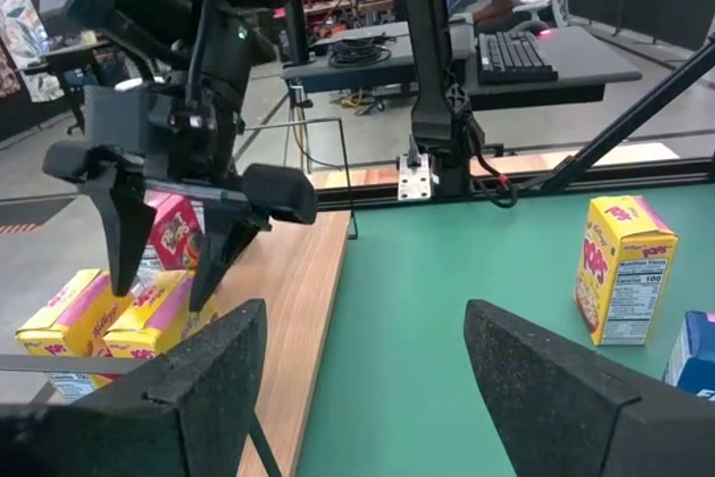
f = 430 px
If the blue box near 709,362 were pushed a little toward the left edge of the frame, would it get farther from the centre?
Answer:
No.
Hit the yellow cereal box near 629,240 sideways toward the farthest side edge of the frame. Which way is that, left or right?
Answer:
Left.
